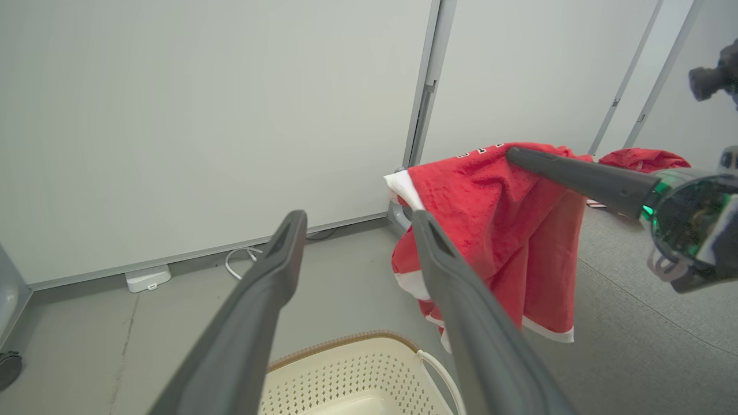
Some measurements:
| pixel column 134, row 68 depth | 48.1 cm |
| pixel column 458, row 71 depth (from camera) | 81.2 cm |
| deeper of pixel column 504, row 189 and pixel column 326, row 144 | pixel column 326, row 144 |
| distance between pixel column 167, row 135 and pixel column 326, row 144 | 34.6 cm |
| nearer to lens (pixel column 267, row 280 / pixel column 167, row 135) | pixel column 267, row 280 |
| est. distance pixel column 134, row 68 to pixel column 267, row 280 | 62.1 cm |
| Euclidean distance pixel column 458, row 71 to pixel column 504, row 189 | 74.4 cm |
| pixel column 458, row 183 camera depth | 19.5 cm |
